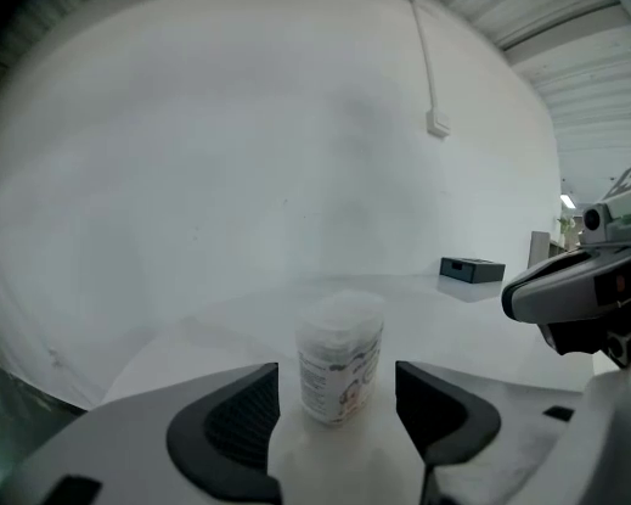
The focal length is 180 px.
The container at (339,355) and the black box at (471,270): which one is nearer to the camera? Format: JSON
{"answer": "container"}
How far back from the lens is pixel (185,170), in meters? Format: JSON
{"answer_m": 0.46}
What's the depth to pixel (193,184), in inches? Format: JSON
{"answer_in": 18}
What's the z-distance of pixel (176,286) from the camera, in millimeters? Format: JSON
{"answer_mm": 481}
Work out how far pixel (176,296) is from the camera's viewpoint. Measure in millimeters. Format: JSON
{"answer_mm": 482}
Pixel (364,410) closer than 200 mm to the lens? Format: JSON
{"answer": true}
